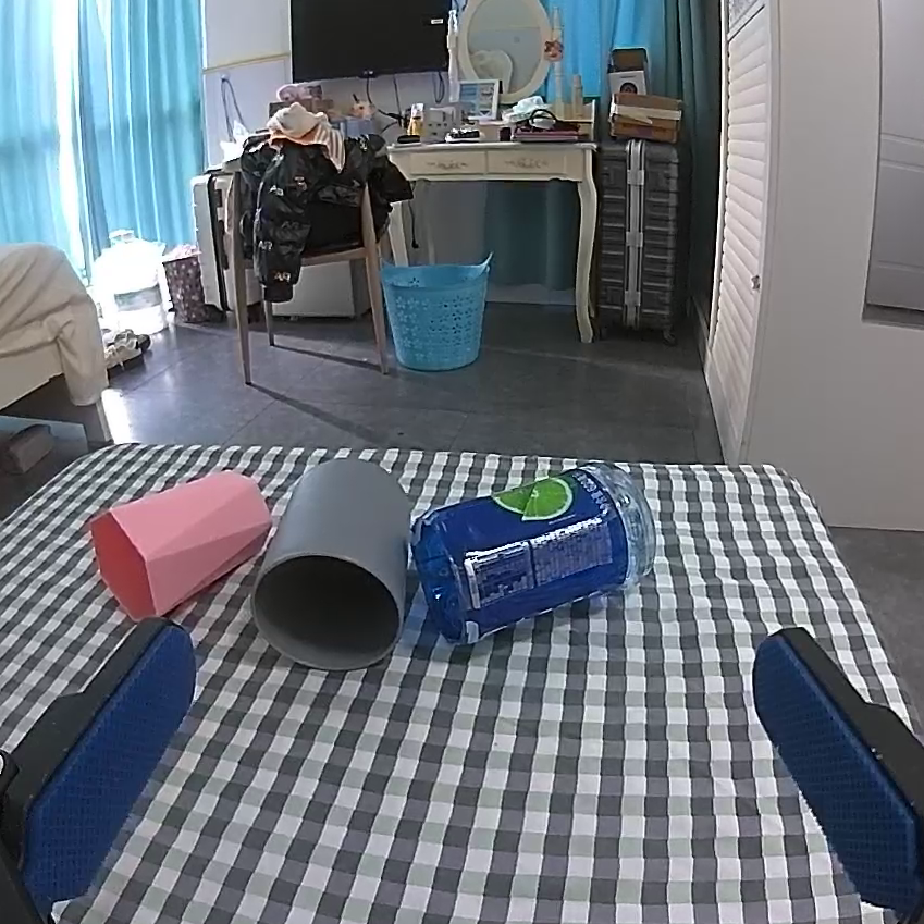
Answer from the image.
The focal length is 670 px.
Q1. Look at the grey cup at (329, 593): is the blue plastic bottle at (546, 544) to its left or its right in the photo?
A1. Right.

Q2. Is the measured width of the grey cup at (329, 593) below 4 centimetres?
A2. No.

